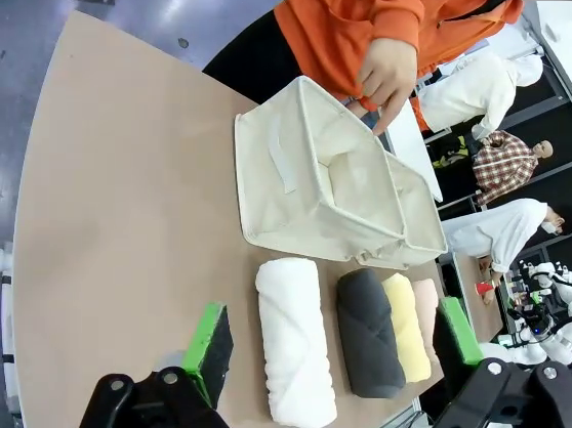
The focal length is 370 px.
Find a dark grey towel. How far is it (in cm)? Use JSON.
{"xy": [374, 370], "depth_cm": 53.7}
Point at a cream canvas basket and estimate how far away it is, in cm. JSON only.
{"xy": [318, 186], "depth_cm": 44.7}
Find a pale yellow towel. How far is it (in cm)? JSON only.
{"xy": [413, 357], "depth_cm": 67.5}
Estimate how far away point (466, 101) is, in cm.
221.1
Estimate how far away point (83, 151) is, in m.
0.33
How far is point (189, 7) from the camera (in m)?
1.90
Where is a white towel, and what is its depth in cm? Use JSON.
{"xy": [299, 381], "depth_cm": 39.0}
